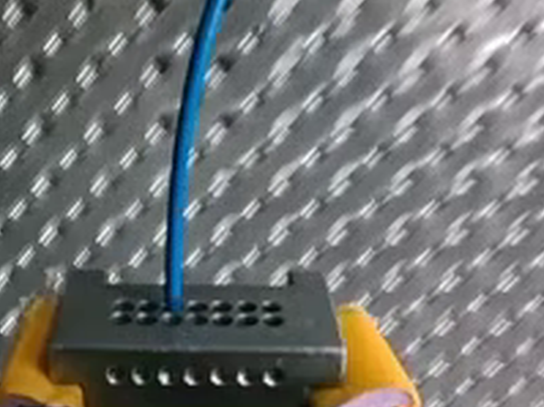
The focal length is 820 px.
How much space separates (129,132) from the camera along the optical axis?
26.4 cm

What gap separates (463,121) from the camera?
0.270 metres

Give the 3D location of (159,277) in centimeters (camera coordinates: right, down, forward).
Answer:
(-4.0, 2.7, 29.3)

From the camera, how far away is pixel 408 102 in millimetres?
265

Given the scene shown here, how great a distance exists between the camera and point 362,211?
0.933 ft

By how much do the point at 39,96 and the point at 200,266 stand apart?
0.083 m

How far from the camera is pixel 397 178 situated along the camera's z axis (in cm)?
27.9

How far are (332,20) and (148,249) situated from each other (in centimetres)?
10.1

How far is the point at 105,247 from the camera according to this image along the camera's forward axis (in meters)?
0.285

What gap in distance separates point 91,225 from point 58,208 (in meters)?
0.013

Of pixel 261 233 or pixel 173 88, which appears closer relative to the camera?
pixel 173 88

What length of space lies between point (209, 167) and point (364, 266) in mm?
67

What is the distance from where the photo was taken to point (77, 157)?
0.267 metres

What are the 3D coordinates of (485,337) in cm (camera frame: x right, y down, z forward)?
(7.8, 5.0, 31.4)

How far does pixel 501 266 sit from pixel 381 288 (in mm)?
42

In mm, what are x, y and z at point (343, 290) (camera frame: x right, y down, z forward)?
(25, 32, 301)

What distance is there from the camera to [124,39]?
0.817 ft

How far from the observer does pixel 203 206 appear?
0.917ft

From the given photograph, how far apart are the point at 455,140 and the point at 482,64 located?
26 mm

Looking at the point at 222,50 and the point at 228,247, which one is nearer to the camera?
the point at 222,50
